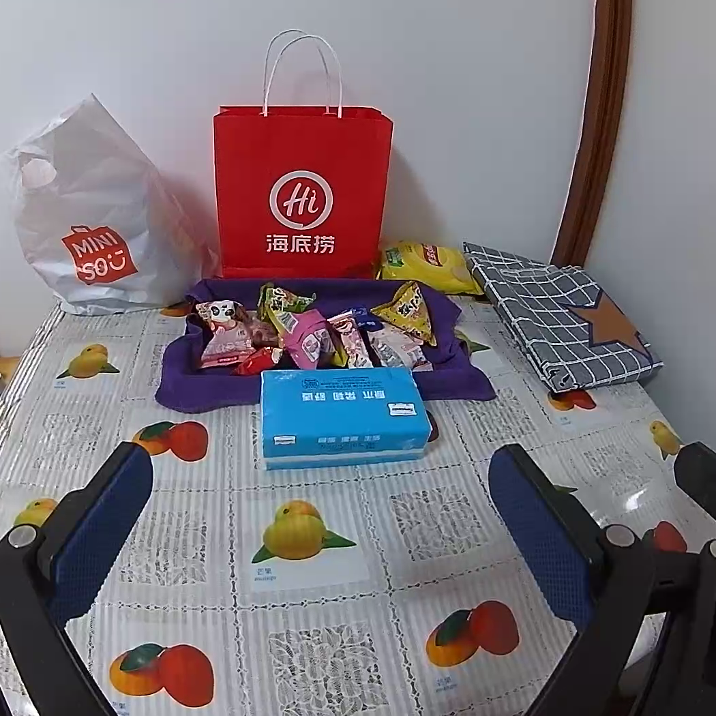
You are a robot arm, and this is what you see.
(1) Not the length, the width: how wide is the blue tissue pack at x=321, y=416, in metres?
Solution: 0.093 m, roughly.
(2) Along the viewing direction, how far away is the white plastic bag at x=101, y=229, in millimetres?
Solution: Its depth is about 473 mm.
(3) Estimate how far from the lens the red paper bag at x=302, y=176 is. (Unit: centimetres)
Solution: It's 52.2 cm away.
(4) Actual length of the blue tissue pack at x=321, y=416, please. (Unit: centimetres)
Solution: Looks like 15.2 cm.
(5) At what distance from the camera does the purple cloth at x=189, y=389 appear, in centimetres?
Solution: Roughly 42.7 cm.
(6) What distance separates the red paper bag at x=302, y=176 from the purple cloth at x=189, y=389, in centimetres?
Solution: ~30.2 cm
